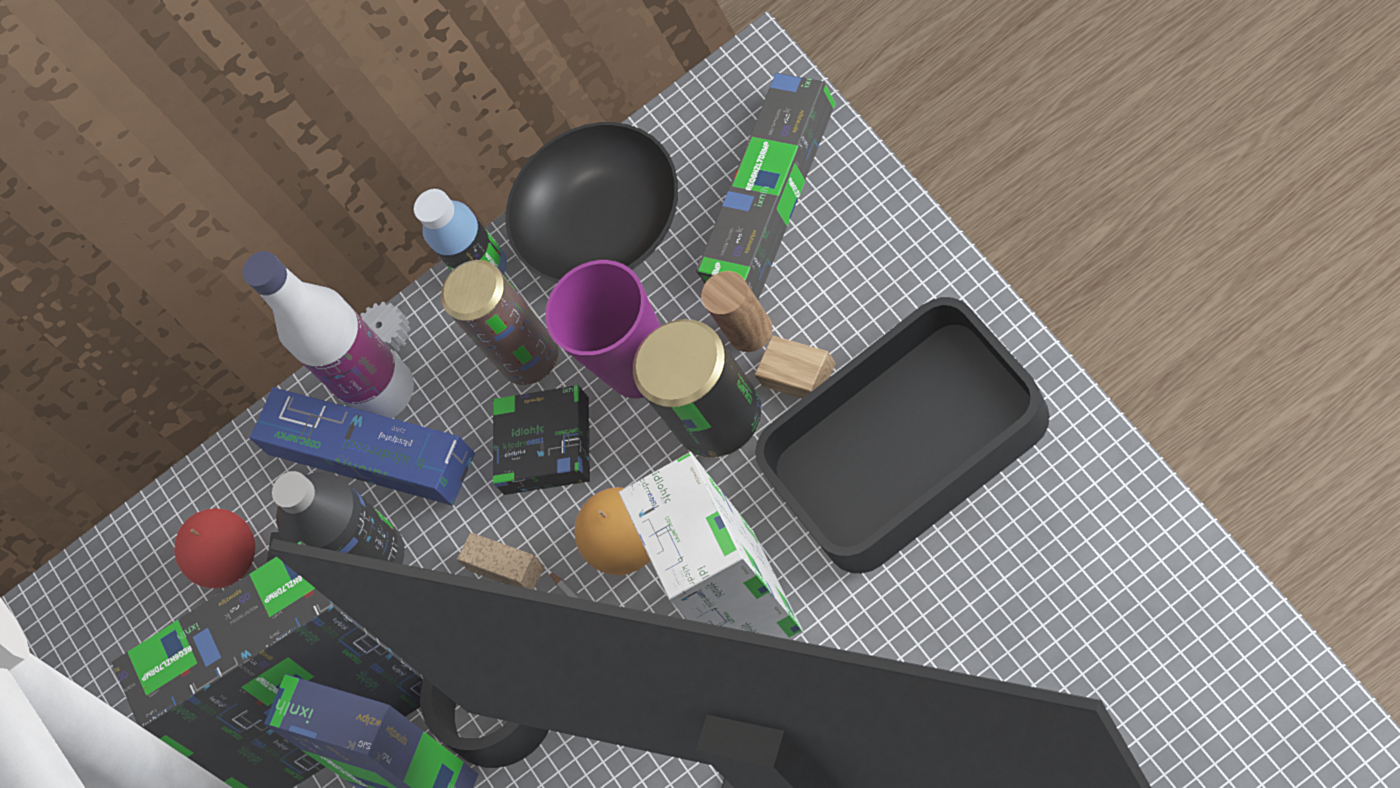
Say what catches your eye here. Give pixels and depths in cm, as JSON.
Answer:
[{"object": "block", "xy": [793, 367], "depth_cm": 218.4}]

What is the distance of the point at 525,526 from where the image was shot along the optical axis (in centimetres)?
222.9

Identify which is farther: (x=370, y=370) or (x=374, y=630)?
(x=370, y=370)

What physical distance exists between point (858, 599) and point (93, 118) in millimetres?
820

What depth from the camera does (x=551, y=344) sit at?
7.438ft

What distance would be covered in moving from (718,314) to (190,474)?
1.644 ft

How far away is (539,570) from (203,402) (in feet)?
2.290

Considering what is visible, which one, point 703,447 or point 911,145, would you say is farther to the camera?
point 911,145

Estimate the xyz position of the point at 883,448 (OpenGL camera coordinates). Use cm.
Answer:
(14.4, -4.3, -215.5)

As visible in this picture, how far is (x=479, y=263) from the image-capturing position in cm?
218.5

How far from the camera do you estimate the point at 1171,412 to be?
2918 mm

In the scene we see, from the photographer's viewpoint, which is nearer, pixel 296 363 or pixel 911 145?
pixel 296 363

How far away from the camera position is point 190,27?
2.397 metres

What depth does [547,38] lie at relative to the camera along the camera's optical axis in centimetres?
266.9

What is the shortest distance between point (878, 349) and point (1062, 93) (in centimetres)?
104.9

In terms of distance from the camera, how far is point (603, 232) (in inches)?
91.25

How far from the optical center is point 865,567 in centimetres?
211.1

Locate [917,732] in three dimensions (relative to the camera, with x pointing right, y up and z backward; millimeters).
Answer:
(133, -208, -1690)
